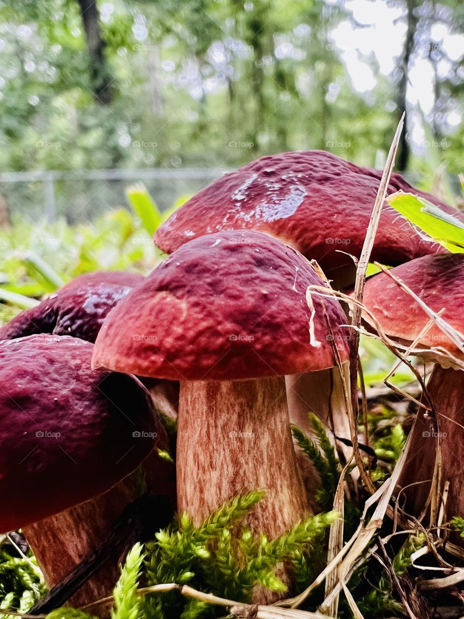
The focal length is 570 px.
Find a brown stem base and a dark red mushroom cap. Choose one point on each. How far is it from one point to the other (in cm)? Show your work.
Brown stem base: at (240, 455), depth ≈ 14.4 cm
Dark red mushroom cap: at (303, 210), depth ≈ 15.7 cm
Gap across the image ≈ 6.7 cm
Depth gap = 15.7 − 14.4 = 1.3 cm
Straight-line distance = √(gap across the image² + depth gap²) = √(6.7² + 1.3²) = 6.8 cm
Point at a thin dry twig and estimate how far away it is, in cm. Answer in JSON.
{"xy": [357, 298], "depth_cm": 13.5}
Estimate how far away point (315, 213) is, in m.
0.156
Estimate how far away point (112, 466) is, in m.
0.133
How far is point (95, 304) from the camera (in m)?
0.174
